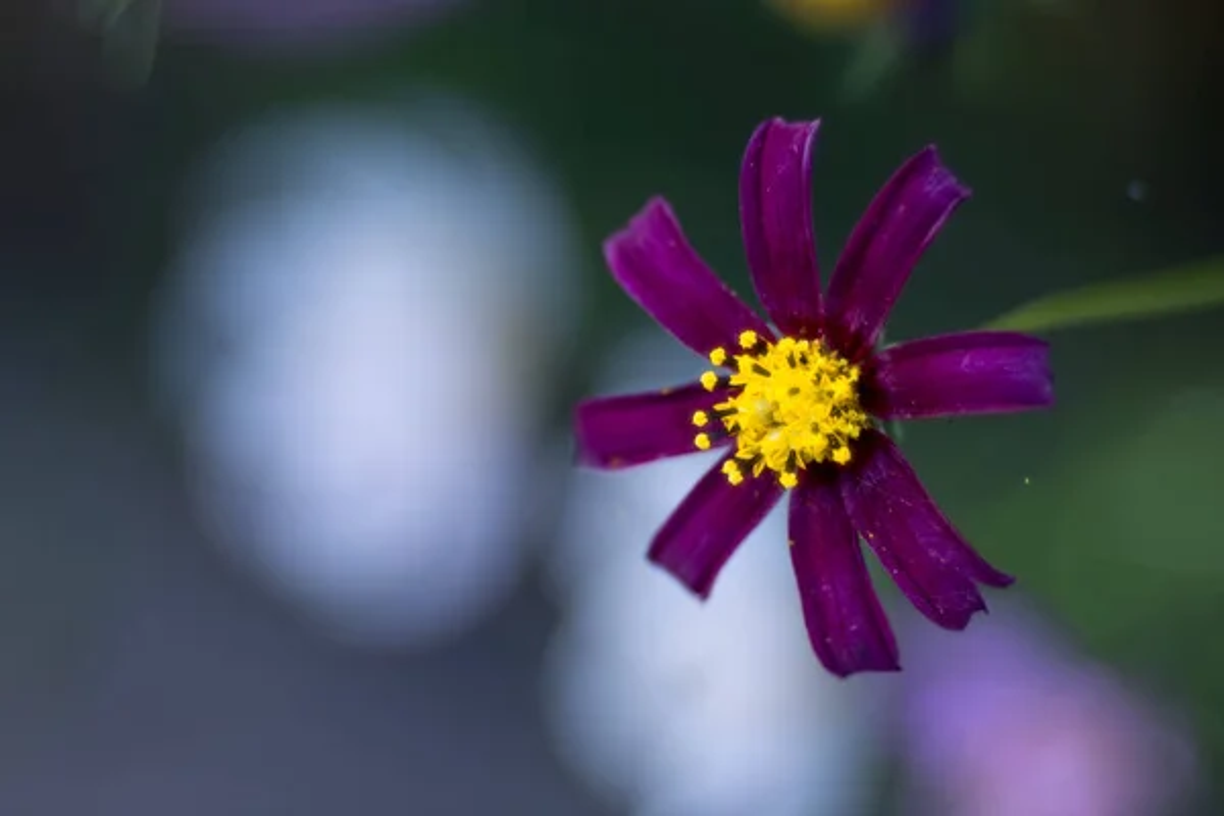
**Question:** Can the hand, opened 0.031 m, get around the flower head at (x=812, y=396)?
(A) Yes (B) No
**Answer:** B

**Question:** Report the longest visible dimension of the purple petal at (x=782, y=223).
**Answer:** 0.018 m

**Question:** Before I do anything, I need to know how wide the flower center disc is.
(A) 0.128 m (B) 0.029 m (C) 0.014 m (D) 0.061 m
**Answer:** C

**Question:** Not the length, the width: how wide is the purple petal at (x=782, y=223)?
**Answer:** 0.006 m

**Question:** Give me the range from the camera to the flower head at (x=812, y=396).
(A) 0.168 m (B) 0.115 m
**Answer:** A

